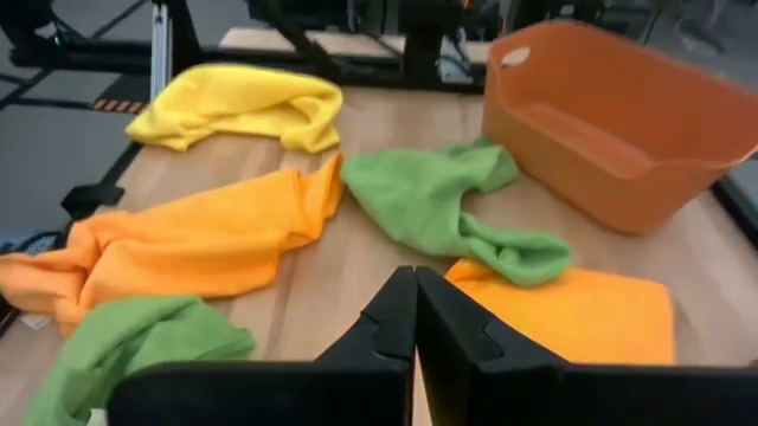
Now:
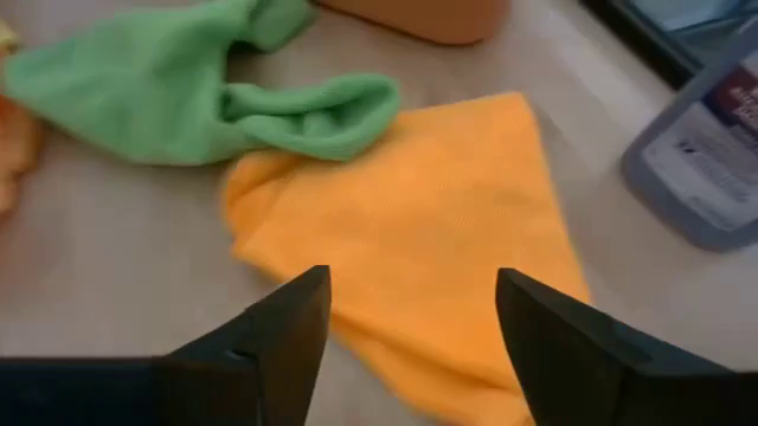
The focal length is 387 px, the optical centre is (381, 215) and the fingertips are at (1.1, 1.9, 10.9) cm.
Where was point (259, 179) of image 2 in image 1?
[466, 276]
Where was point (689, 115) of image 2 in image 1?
out of view
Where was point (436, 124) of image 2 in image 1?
[593, 285]
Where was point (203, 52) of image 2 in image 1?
[455, 191]
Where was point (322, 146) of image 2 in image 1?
[513, 272]
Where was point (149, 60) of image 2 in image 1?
[428, 190]
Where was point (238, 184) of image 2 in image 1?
[453, 274]
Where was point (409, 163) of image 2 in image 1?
[568, 305]
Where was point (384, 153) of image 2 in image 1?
[551, 291]
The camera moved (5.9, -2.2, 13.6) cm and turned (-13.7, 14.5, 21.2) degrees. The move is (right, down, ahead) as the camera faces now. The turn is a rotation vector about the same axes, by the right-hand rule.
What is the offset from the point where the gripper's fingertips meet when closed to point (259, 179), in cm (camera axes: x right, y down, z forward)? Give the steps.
Match in image 1: (466, 276)
Lens distortion: small
With the camera's turn undone = (466, 276) rotated by (13.7, -14.5, -21.2) degrees = (367, 168)
Parallax in x = 367 - 259 = 108 px
Pixels from centre = 367 - 381 = -14 px
Depth = (focal length * move right - pixels from centre * move ahead) / parallax = (387 * 5.9 - (-14) * 13.6) / 108 = (2283.3 - (-190.4)) / 108 = 2473.7 / 108 = 22.9 cm
Right of the camera = (x - centre x) * depth / focal length = (259 - 381) * 22.9 / 387 = -7.2 cm
Down from the camera = (y - centre y) * depth / focal length = (179 - 215) * 22.9 / 387 = -2.1 cm
Offset = (right, down, depth) - fingertips = (-7.2, -2.1, 22.9) - (1.1, 1.9, 10.9) = (-8.3, -4.0, 12.0) cm
Would the fingertips close on that exact spot? no
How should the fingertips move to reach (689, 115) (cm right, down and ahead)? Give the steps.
Match in image 1: out of view, so can't triangulate
Estimated depth ≈ 20.8 cm
Right of the camera ≈ 16.8 cm
Down from the camera ≈ -5.5 cm
Offset = (right, down, depth) - fingertips = (16.8, -5.5, 20.8) - (1.1, 1.9, 10.9) = (15.7, -7.4, 9.9) cm
Would the fingertips close on that exact spot? no
